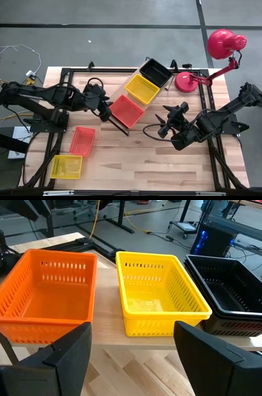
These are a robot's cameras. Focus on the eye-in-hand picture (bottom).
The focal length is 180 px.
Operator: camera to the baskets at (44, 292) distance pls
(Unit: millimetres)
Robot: 299 mm
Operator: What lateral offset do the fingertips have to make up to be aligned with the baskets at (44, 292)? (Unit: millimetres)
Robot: 137 mm left
